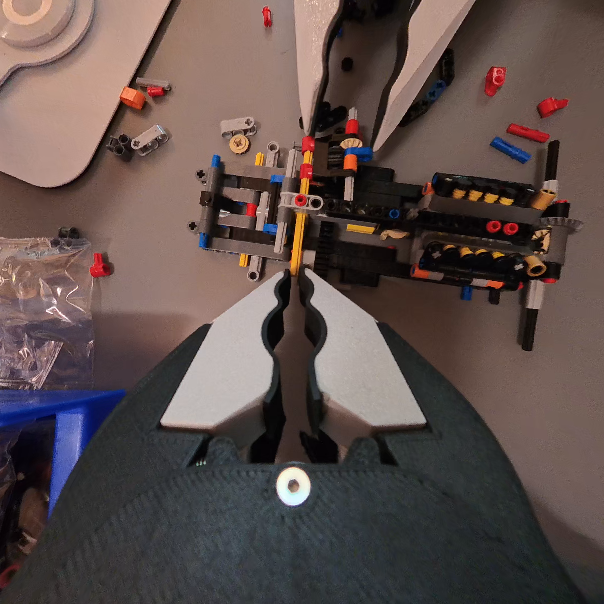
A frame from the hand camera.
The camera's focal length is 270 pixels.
Query: Between the point at (133, 548) and the point at (374, 398), how far is it in millimeters? Tell me briefly.
Result: approx 55 millimeters
Query: Which of the point at (133, 548) or the point at (587, 156) is the shorter distance from the camera? Answer in a sentence.
Result: The point at (133, 548) is nearer the lens.
Query: Of the point at (232, 17) and the point at (366, 228), which one is farther from the camera? Answer in a sentence.
Result: The point at (232, 17) is more distant.
Query: What is the distance between the point at (366, 228) and the point at (521, 400), measured point to point in millimeters? Tell me briefly.
Result: approx 135 millimeters
Query: Is the point at (374, 398) nearer the camera than the point at (521, 400), or is it the reverse? Tell me briefly.
Result: Looks like the point at (374, 398).
Query: Give the depth of the point at (494, 199) relative to the camera. (Unit: millimeters) Answer in a sentence.
Result: That's 138 millimeters.
